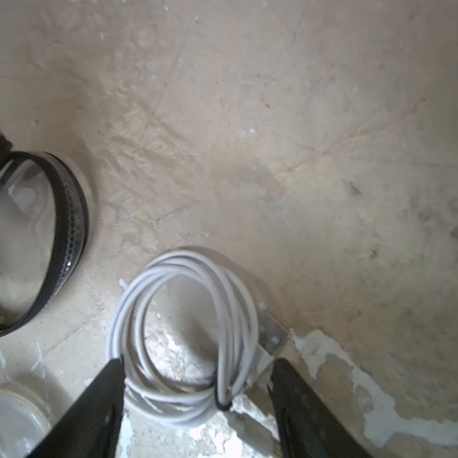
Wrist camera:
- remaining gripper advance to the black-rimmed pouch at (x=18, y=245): 6.6 cm
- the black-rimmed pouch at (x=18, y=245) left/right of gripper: left
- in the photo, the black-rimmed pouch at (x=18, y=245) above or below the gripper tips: above
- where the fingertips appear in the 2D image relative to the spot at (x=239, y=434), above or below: above
